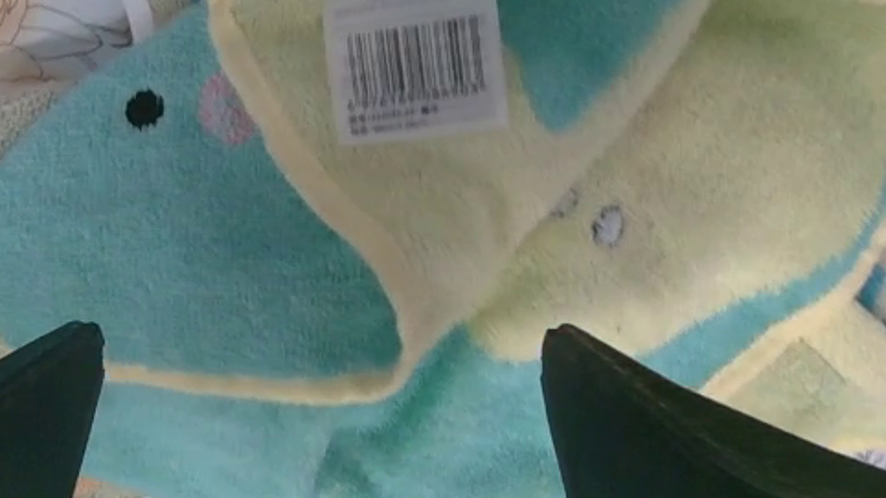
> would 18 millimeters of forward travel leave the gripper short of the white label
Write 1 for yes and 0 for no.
1
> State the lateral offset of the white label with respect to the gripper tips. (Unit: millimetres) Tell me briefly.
For the white label: 17 millimeters to the right.
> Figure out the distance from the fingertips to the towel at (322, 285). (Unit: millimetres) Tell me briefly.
That's about 18 millimeters.
